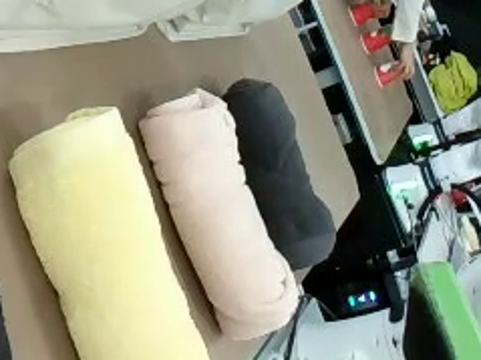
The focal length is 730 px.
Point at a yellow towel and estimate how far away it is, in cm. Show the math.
Location: (119, 278)
Opposite edges: (61, 305), (171, 265)
Apparent span = √((171 - 61)² + (305 - 265)²) = 117 px
Real span ≈ 7.3 cm
Depth = focal length × real span / apparent span = 730 × 7.3 / 117 = 45.5 cm
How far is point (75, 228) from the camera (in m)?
0.426
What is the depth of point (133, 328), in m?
0.418
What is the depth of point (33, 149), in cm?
43.5
